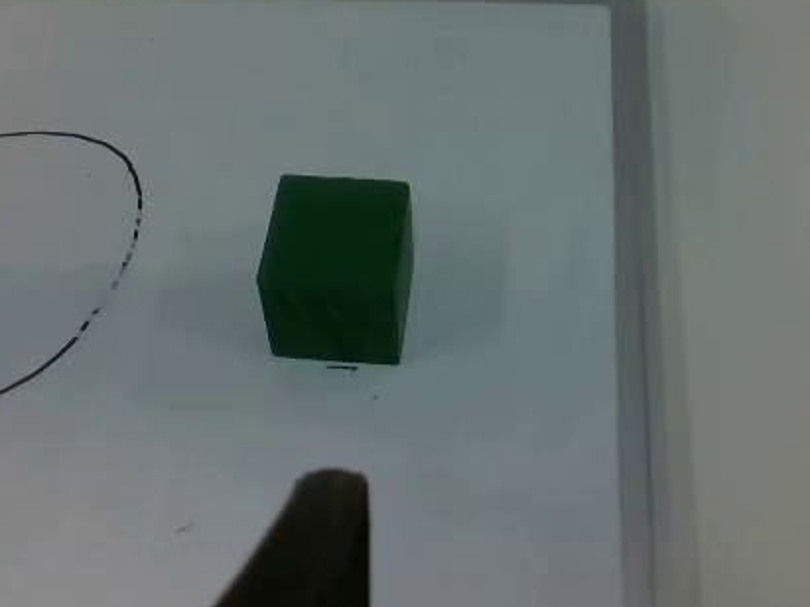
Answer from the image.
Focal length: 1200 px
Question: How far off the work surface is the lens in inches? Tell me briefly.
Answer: It's 14.7 in up.

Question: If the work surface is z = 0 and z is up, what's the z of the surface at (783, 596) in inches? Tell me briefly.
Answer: It's 0.0 in up.

